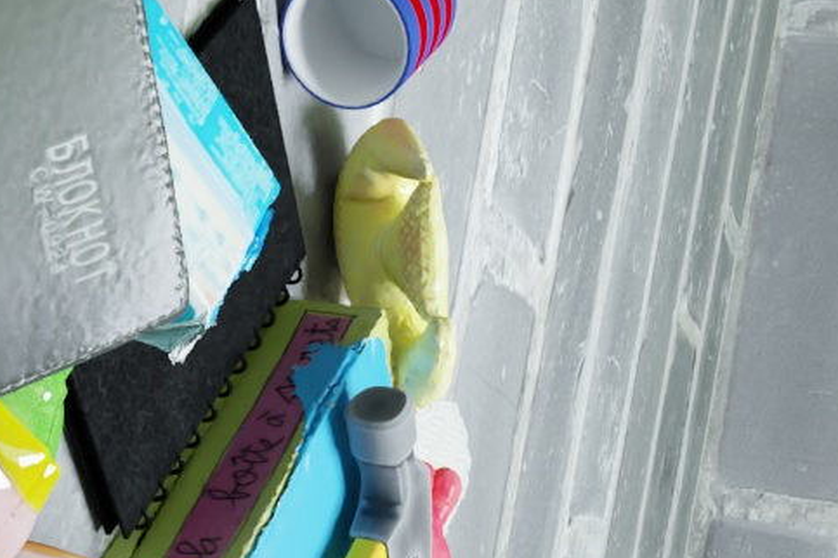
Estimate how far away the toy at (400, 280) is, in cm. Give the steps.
Edges: (382, 119), (423, 408)
True span ≈ 17.1 cm
Span in pixels = √((423 − 382)² + (408 − 119)²) = 292 px
Focal length ≈ 1590 px
Depth = focal length × true span ÷ span in pixels = 1590 × 17.1 ÷ 292 = 93.1 cm
